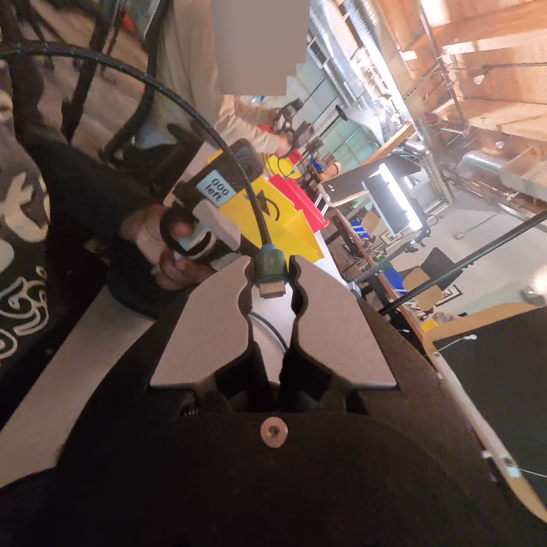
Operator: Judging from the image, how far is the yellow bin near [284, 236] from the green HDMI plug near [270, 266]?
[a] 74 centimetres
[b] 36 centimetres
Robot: b
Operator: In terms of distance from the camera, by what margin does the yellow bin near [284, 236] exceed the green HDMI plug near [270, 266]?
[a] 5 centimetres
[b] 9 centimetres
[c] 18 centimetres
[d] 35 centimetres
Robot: d
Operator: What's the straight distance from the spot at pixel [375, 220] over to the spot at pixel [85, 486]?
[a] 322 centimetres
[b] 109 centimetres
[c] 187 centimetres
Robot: a
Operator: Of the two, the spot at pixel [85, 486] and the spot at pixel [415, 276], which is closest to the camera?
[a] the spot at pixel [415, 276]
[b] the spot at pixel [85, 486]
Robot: b
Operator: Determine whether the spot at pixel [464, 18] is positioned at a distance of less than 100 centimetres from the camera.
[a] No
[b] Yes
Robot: a
